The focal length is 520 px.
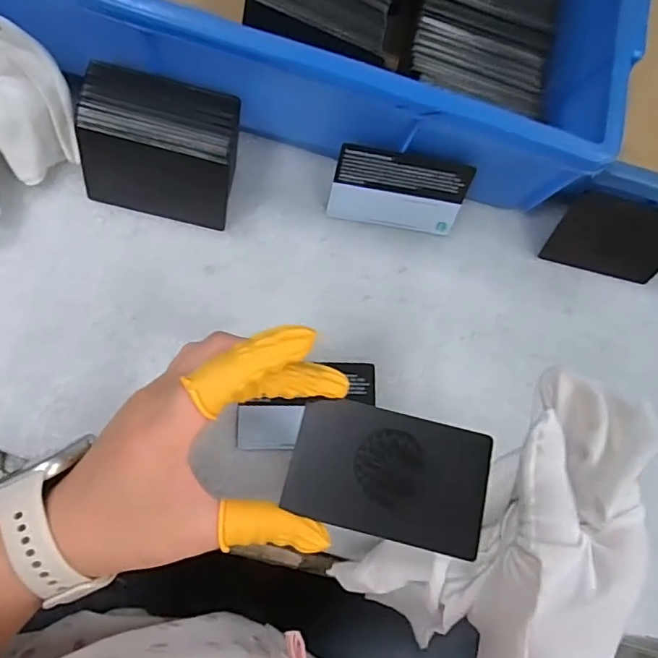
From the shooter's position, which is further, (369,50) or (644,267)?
(644,267)

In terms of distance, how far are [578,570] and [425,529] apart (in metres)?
0.059

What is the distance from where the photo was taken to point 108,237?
32.3 centimetres

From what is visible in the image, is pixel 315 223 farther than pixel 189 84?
Yes

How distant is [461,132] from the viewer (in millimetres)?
299

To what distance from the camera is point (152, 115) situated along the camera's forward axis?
0.950ft

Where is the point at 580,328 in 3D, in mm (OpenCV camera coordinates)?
(175, 0, 366)

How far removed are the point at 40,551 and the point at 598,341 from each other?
0.352 meters

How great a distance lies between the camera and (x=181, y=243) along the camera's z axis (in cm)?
33.1

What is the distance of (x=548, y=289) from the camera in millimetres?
366

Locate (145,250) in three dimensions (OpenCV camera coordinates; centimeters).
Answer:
(-11.4, -4.9, 32.6)

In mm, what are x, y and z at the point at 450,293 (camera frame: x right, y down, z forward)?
(83, -24, 358)

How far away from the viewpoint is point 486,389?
0.345 m

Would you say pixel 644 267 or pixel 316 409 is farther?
pixel 644 267

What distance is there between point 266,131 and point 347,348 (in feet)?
0.484

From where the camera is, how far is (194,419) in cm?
20.5

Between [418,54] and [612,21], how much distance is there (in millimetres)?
110

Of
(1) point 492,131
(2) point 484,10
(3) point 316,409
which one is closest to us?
(3) point 316,409

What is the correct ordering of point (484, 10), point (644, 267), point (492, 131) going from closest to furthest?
point (492, 131), point (484, 10), point (644, 267)

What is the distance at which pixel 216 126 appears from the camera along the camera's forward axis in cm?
29.4

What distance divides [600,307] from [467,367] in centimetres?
11.0

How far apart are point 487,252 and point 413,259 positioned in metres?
0.055

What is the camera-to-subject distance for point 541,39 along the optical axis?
1.067ft
